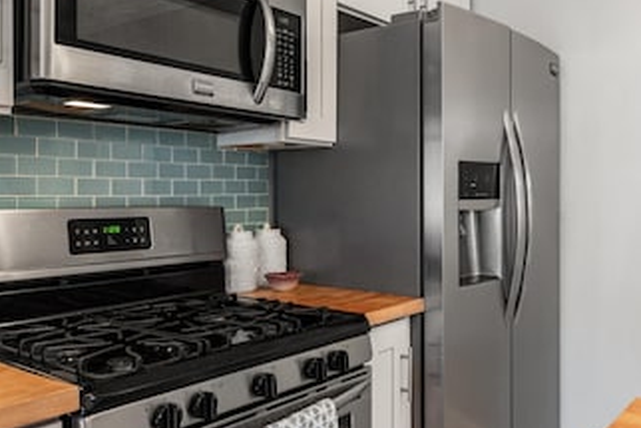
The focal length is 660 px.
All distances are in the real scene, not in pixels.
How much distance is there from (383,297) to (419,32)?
0.84m

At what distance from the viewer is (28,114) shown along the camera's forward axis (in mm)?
1821

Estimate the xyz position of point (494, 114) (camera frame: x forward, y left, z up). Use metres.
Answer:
(2.23, -0.60, 0.34)

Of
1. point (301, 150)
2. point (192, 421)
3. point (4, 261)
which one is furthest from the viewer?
point (301, 150)

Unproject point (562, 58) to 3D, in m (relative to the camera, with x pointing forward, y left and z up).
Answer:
(2.76, -1.05, 0.67)

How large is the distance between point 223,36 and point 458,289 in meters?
1.04

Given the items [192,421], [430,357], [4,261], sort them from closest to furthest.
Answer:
[192,421]
[4,261]
[430,357]

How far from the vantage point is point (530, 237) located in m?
2.38

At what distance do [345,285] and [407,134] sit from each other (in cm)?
56

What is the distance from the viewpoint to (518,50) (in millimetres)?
2355

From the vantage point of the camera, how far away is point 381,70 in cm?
215

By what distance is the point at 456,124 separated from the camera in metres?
2.06

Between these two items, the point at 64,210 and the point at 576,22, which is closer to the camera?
the point at 64,210

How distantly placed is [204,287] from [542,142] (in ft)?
4.60

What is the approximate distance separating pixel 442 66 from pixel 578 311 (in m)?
1.33

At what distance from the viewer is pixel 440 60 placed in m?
2.01

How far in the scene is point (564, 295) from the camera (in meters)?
2.76

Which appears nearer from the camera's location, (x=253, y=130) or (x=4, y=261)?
(x=4, y=261)

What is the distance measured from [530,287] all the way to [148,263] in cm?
138

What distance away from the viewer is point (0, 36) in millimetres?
1445

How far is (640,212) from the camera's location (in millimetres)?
2560

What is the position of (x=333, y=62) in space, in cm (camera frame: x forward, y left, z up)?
(222, -5, 51)

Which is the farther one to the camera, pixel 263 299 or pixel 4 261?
pixel 263 299
